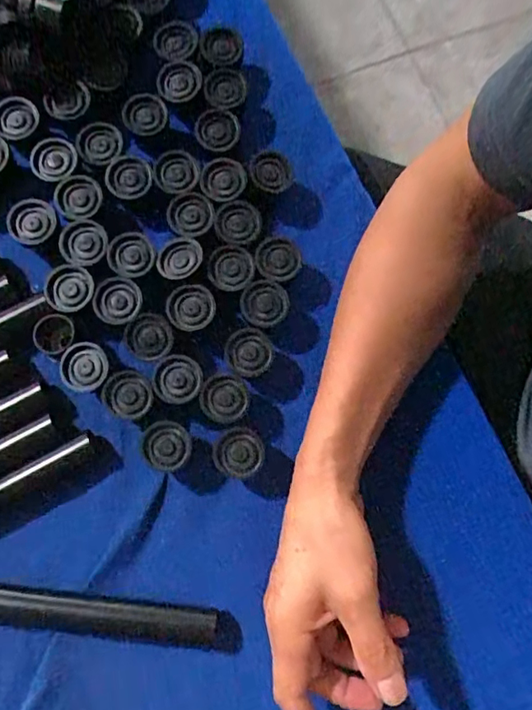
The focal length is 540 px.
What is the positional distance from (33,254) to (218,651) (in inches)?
12.38

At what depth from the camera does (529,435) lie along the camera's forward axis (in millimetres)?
485

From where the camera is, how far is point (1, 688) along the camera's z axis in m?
0.358

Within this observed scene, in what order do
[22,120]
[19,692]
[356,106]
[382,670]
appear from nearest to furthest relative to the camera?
[382,670] < [19,692] < [22,120] < [356,106]

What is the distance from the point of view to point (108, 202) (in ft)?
1.301

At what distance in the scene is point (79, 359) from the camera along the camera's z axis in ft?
1.234

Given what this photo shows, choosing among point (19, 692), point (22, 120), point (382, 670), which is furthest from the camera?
point (22, 120)

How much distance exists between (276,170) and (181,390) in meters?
0.182

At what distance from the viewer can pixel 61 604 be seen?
14.35 inches

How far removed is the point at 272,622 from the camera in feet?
1.061

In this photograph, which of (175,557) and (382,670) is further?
(175,557)

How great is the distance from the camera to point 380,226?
0.388m

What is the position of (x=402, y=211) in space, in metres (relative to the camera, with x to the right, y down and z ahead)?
(0.097, -0.103, 0.382)

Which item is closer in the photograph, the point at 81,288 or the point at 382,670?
the point at 382,670

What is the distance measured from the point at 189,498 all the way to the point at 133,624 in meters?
0.091

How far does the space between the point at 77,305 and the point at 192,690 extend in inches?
11.04

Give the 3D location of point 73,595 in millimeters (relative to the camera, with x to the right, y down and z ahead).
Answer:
(-132, 165, 368)

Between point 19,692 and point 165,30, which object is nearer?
point 19,692

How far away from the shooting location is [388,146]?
1.232 meters

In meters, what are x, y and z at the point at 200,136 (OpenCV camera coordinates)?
(-0.050, -0.167, 0.410)

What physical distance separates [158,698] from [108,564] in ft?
0.311

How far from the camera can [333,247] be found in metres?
0.408

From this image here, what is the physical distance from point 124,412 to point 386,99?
3.748 feet
